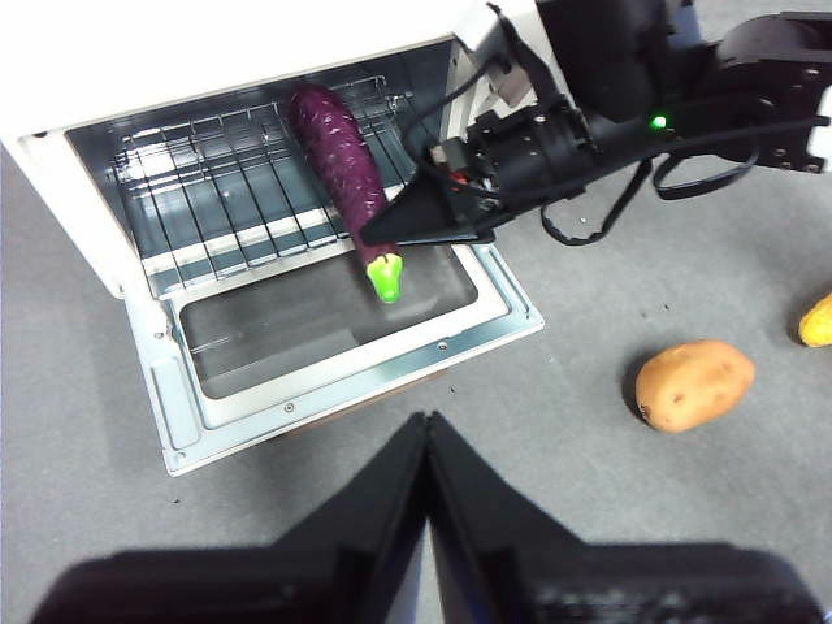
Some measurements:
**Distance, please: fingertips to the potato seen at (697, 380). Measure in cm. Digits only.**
37.5

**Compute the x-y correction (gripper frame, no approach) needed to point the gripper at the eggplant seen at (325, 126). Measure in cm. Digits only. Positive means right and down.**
(-8.2, -4.5)

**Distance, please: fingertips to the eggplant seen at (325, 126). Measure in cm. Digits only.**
40.7

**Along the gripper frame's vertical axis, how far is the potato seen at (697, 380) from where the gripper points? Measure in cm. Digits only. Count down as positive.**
13.0

